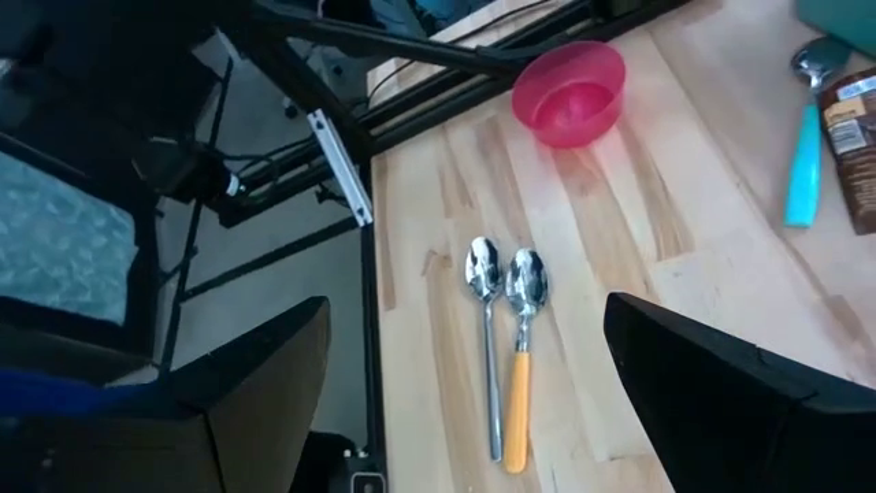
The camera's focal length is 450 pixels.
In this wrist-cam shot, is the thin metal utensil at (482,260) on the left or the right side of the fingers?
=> right
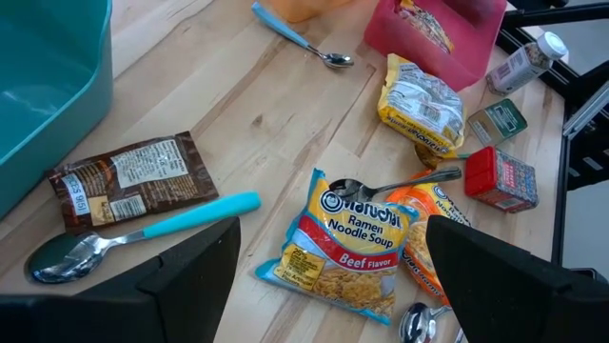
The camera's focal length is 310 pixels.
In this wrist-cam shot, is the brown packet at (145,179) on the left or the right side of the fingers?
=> left
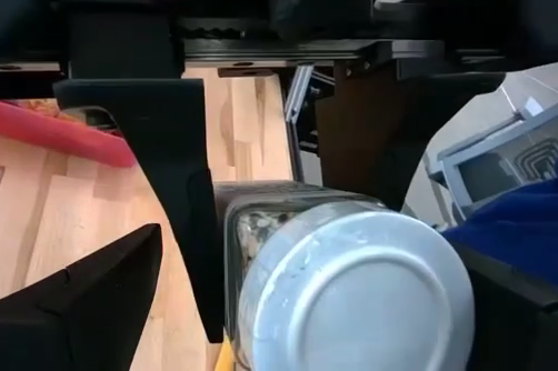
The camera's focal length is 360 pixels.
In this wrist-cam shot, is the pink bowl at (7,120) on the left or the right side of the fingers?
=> left
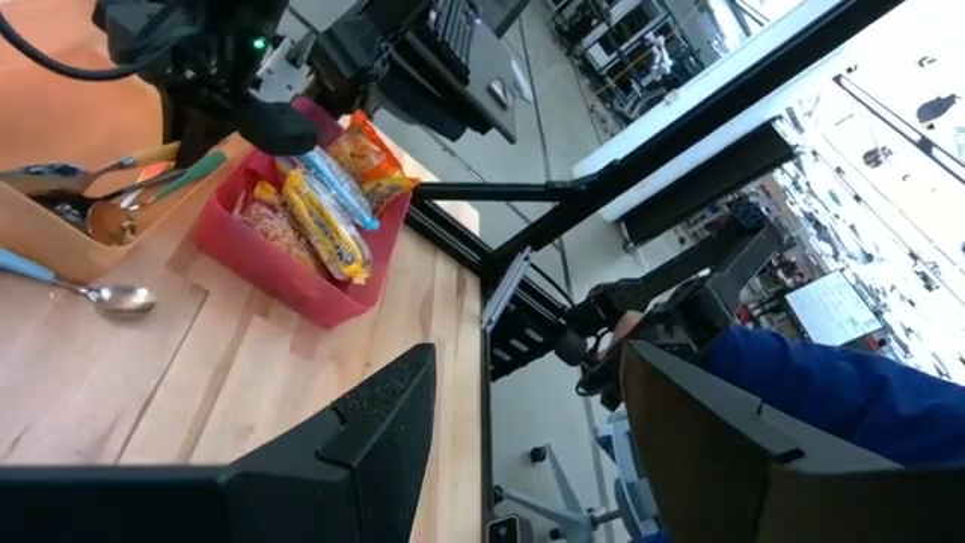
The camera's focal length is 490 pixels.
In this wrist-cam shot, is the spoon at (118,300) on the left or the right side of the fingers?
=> left
